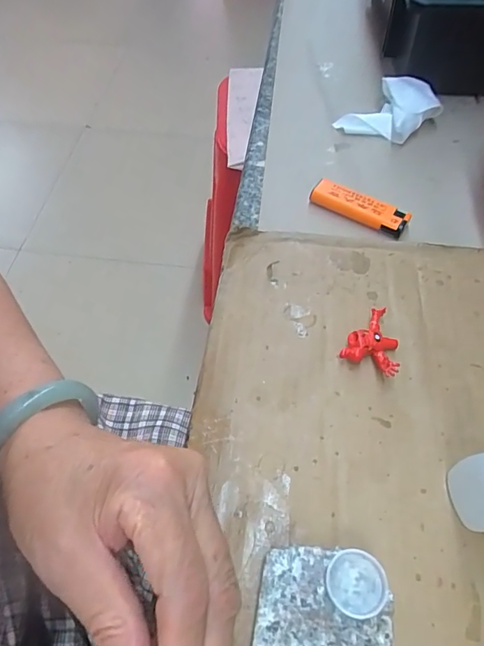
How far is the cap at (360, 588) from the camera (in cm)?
20.5
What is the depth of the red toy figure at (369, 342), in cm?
28.9
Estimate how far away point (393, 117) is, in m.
0.41
